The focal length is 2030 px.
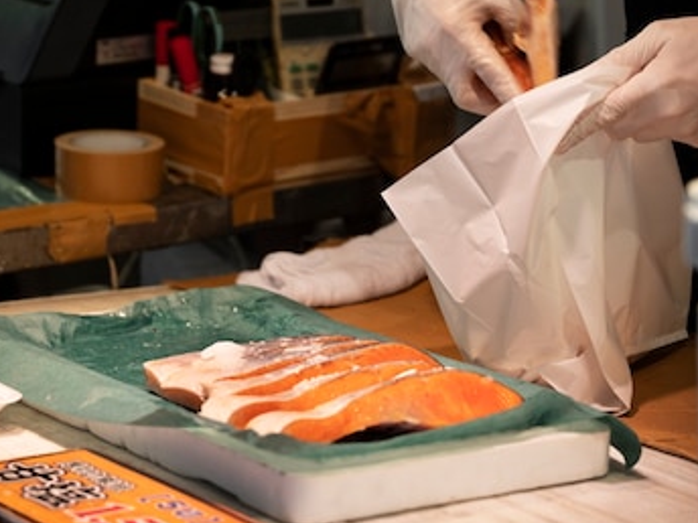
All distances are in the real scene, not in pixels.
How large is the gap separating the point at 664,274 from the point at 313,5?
113 centimetres

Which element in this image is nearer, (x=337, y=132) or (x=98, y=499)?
(x=98, y=499)

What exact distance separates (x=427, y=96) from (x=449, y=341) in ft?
2.94

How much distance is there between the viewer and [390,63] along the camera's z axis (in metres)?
3.51

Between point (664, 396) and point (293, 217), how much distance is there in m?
1.09

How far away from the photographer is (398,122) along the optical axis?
3.50m

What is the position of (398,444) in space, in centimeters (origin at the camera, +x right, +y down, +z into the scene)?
(5, 19, 205)

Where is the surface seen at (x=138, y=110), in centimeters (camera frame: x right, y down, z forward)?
(-36, -26, 350)

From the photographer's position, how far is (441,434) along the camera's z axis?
2079mm

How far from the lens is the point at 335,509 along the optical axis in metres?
2.00

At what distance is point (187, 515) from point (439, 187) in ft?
2.22

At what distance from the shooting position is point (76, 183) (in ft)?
10.9

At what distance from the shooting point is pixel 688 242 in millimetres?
1619

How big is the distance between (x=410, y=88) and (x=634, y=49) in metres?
1.12

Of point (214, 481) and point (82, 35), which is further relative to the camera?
point (82, 35)

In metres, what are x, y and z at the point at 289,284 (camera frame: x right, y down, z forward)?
(-0.08, 0.03, 2.79)

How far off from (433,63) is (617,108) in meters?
0.37

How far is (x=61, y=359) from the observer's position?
2.37 m

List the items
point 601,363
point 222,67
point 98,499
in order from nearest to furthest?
point 98,499 → point 601,363 → point 222,67

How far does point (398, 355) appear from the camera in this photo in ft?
7.54

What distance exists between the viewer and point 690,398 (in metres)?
2.51

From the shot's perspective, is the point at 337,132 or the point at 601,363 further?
the point at 337,132

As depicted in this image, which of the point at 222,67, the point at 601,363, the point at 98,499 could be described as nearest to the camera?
the point at 98,499
